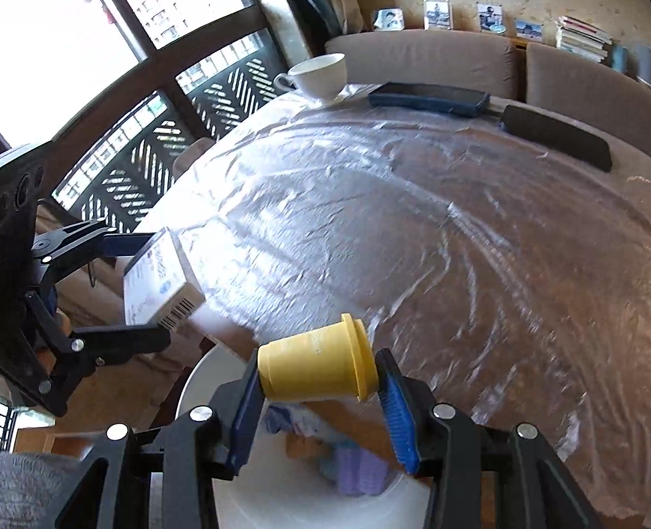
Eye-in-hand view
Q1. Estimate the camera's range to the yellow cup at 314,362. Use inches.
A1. 3.9 inches

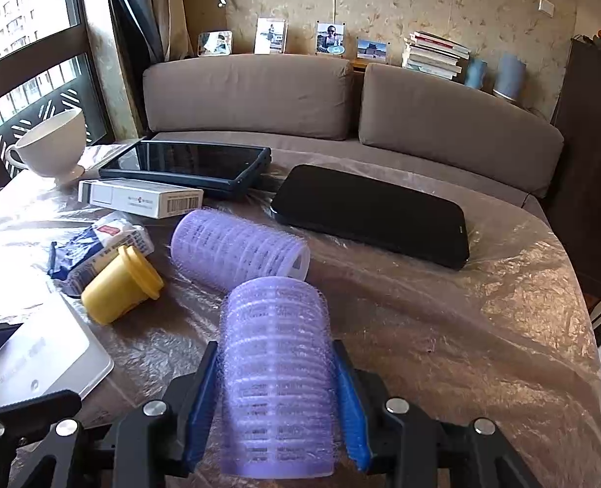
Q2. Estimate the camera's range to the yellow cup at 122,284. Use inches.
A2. 5.3 inches

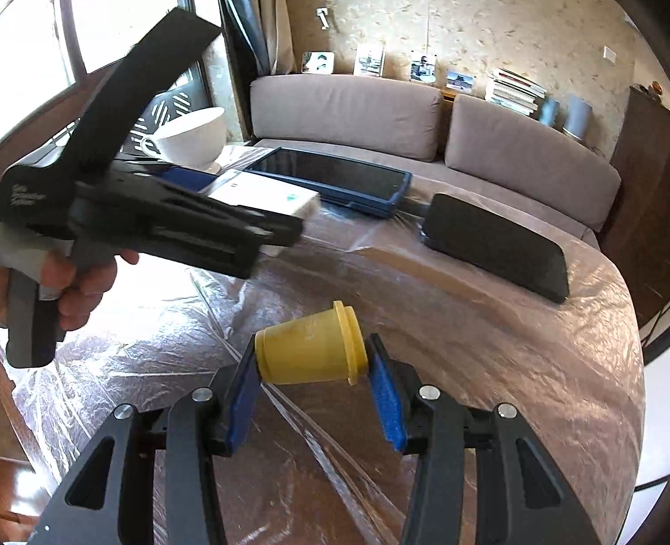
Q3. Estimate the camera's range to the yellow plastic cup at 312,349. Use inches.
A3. 3.9 inches

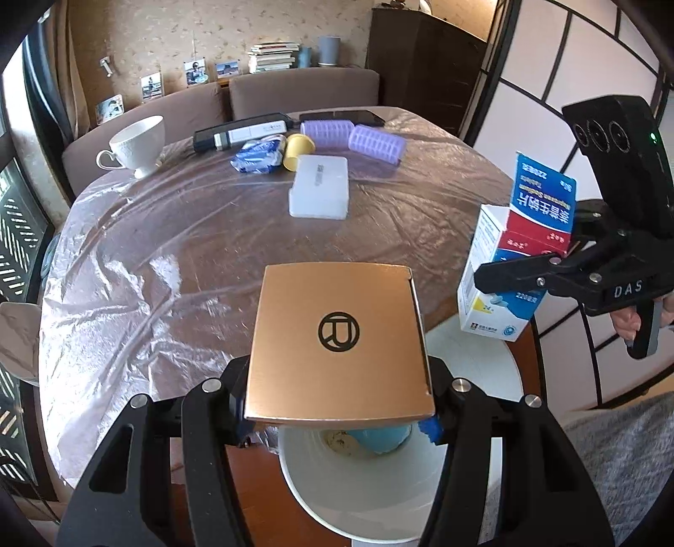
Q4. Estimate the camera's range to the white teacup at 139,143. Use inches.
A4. 8.4 inches

